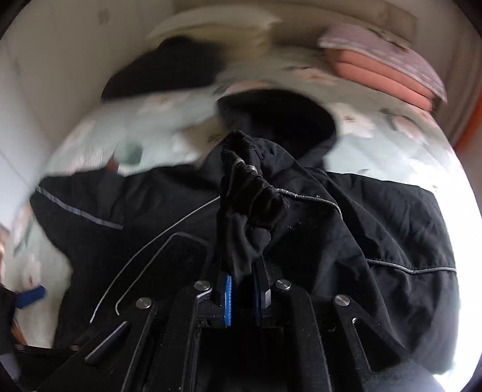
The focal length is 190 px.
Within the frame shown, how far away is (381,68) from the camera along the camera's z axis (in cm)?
56.9

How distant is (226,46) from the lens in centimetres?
72.8

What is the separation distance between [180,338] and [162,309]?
0.87 inches

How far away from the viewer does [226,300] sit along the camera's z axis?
0.242ft

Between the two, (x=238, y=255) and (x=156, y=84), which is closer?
(x=238, y=255)

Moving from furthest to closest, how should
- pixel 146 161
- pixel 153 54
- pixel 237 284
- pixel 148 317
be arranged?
1. pixel 153 54
2. pixel 146 161
3. pixel 237 284
4. pixel 148 317

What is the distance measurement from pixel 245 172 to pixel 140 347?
10.5 centimetres

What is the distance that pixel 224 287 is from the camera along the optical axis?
0.264 ft

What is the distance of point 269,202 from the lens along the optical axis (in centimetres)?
11.1

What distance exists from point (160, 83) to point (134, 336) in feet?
2.35

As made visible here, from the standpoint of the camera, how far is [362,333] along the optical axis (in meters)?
0.05

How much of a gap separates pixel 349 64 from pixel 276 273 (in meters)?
0.95

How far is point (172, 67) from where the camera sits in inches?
21.20

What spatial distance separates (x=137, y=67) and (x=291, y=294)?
0.83 meters

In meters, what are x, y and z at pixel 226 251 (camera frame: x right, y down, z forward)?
(-0.008, 0.030, 0.102)

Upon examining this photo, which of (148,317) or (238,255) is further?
(238,255)

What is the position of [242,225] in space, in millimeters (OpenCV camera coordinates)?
(1, 16, 108)

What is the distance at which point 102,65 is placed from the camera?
542 millimetres

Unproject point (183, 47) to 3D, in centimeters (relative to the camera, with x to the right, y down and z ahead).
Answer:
(-20.9, -54.5, 53.0)

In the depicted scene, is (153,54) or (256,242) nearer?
(256,242)

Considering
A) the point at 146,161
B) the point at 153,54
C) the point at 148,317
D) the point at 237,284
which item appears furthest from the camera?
the point at 153,54

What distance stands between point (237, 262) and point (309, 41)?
1.44 meters

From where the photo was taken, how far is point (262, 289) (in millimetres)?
78
